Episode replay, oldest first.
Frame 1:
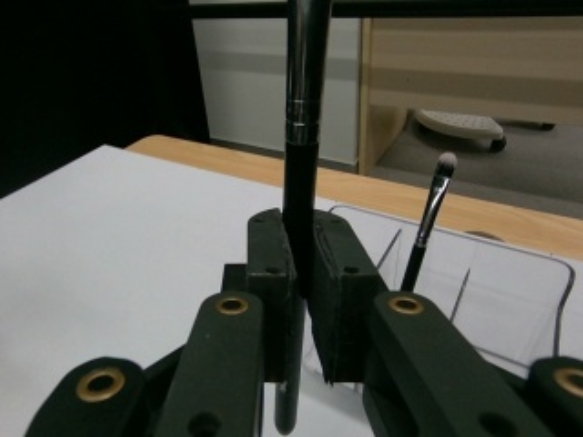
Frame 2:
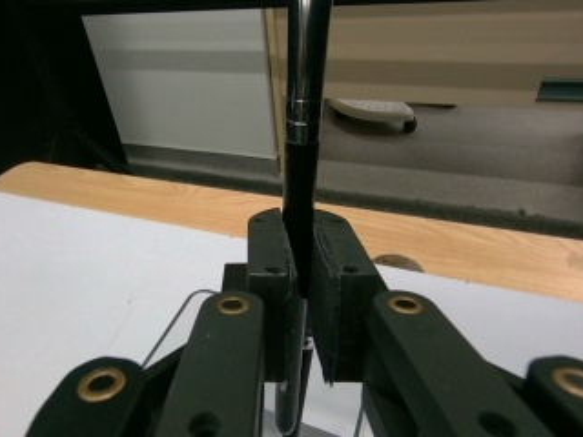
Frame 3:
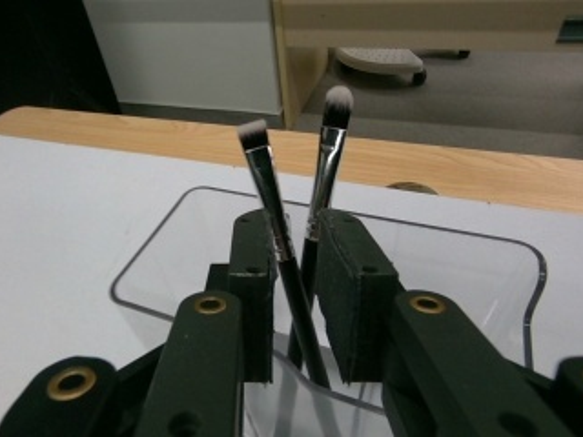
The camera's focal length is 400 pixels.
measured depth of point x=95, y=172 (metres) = 0.36
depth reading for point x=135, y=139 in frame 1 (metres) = 1.59
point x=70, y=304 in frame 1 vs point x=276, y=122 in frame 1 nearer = point x=70, y=304 in frame 1
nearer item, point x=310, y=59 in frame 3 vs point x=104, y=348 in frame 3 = point x=104, y=348 in frame 3
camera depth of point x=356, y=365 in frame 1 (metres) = 0.08
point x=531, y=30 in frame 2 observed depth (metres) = 1.10
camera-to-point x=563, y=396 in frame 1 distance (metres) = 0.05
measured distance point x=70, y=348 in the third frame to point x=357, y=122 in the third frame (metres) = 1.43
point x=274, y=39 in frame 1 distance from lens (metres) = 1.46
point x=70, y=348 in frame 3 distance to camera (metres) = 0.22
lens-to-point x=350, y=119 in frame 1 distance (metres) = 1.51
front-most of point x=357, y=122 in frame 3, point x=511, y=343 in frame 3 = point x=511, y=343 in frame 3
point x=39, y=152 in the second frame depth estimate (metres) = 1.40
